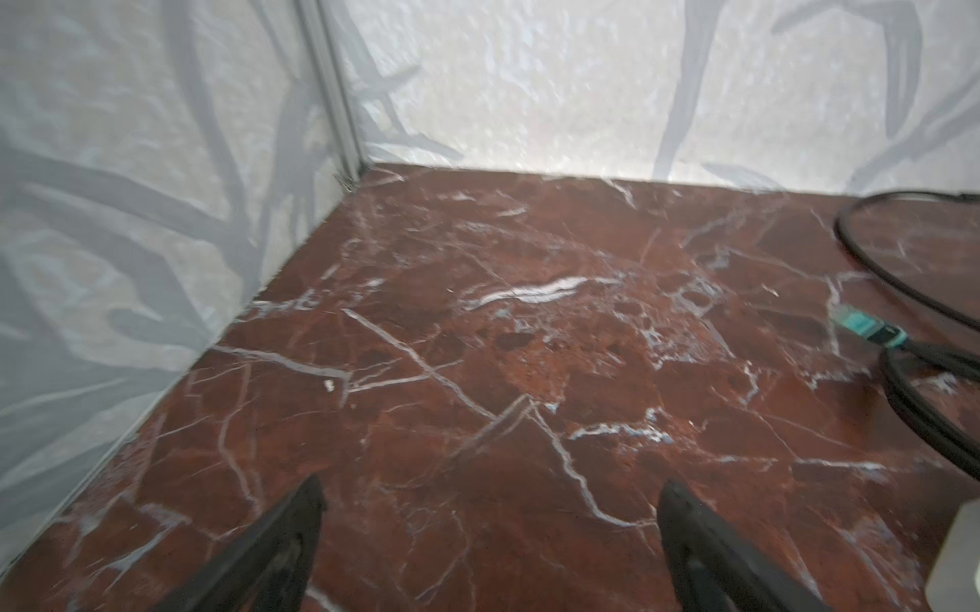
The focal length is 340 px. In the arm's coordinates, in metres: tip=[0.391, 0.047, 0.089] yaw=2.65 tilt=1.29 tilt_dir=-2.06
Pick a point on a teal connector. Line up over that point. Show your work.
Teal connector: at (873, 328)
Spot straight below the gripper: (488, 577)
Error right in the picture ~ 0.220 m
Error up in the picture ~ 0.097 m
Picture right, in the arm's axes = (cos(yaw), sin(yaw)) = (cos(2.65), sin(2.65)) = (-0.882, 0.472)
Picture up, in the arm's axes = (-sin(yaw), cos(yaw)) = (-0.472, -0.882)
Move = error right * picture right + error up * picture up = 0.220 * (-0.882, 0.472) + 0.097 * (-0.472, -0.882) = (-0.240, 0.018) m
New position = tip + move = (0.391, 0.047) + (-0.240, 0.018) = (0.151, 0.065) m
Distance to move = sqrt((-0.240)**2 + 0.018**2) = 0.241 m
Lined up already (within 0.02 m)? 0.241 >= 0.02, so no
